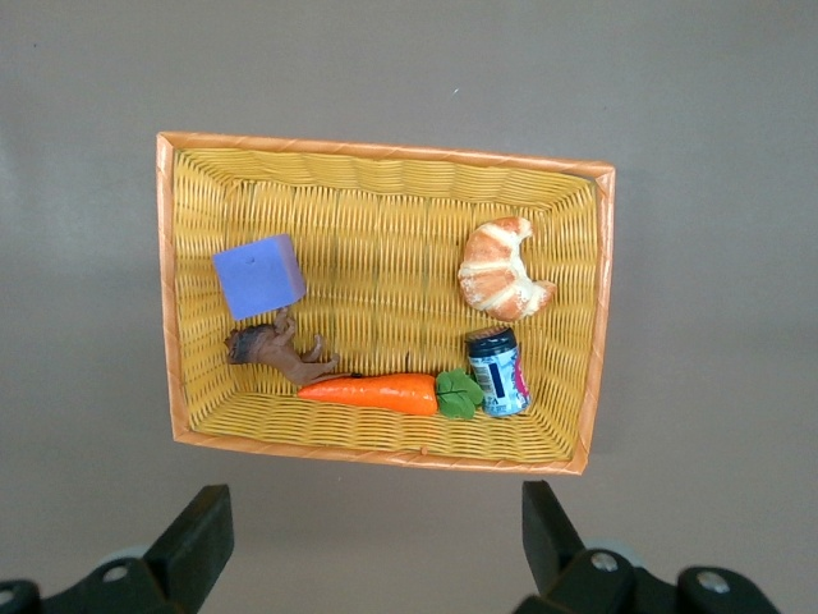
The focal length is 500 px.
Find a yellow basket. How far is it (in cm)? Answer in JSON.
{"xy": [378, 218], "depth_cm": 48.3}
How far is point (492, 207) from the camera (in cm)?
47.8
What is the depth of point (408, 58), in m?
0.467
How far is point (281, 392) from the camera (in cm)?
51.4
